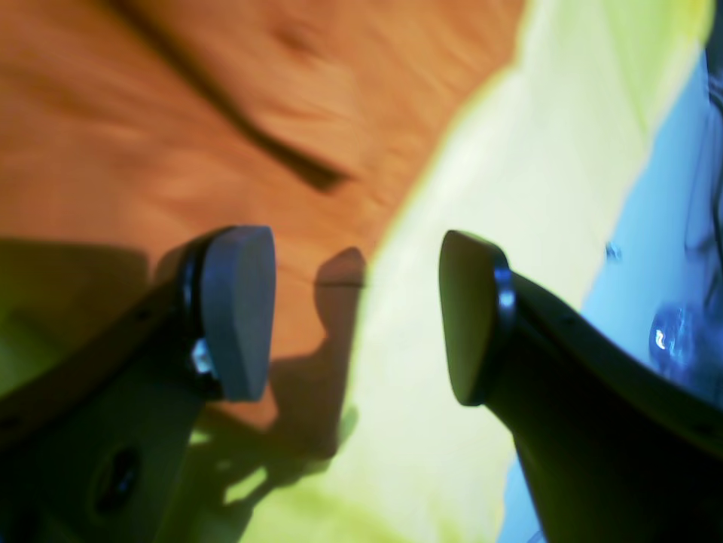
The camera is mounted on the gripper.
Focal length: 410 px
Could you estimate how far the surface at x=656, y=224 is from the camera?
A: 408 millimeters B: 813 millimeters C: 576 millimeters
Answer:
A
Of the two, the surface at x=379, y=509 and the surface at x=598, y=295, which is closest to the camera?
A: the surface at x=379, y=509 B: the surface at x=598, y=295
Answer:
A
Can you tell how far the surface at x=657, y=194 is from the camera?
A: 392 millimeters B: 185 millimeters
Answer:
A
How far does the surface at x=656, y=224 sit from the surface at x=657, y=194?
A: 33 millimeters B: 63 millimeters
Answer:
A
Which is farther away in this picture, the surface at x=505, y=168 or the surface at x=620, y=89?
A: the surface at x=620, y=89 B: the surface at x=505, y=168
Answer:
A
